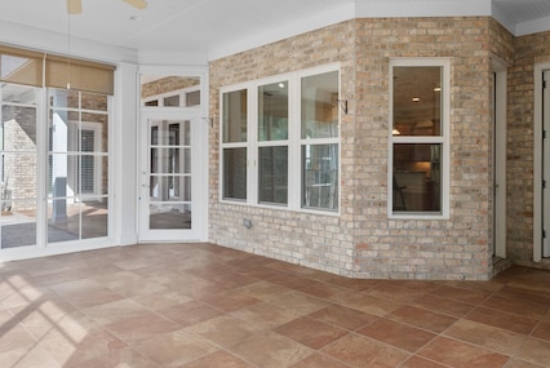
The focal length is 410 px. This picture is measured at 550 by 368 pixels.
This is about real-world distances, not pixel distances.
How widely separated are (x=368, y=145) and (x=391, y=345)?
2.36 metres

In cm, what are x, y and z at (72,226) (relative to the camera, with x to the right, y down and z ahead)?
(-296, 62, 579)

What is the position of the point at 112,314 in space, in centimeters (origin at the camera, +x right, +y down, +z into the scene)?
(-140, 112, 347)

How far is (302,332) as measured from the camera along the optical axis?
10.7 ft

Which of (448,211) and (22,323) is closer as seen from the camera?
(22,323)

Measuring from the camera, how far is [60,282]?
433 cm

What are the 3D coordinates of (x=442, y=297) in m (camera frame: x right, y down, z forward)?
(1.62, 1.10, 4.20)

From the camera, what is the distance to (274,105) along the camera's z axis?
569 cm

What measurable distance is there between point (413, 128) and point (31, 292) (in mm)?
4495

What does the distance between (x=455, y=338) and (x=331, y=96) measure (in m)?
2.98

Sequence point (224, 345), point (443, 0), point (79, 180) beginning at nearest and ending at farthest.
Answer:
1. point (224, 345)
2. point (443, 0)
3. point (79, 180)

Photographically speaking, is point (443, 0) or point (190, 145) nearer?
point (443, 0)

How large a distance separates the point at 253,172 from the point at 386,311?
9.34ft

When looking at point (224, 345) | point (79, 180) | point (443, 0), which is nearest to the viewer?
point (224, 345)

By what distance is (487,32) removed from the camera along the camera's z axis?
4.68m

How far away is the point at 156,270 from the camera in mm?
4878

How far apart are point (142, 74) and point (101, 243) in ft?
8.94

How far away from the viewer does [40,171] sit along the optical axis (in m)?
5.40

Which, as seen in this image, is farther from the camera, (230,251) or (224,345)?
(230,251)

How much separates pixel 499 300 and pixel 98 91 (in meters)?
5.68

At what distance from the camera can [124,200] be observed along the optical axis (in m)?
6.18

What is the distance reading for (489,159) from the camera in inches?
191

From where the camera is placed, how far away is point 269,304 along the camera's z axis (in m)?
3.87
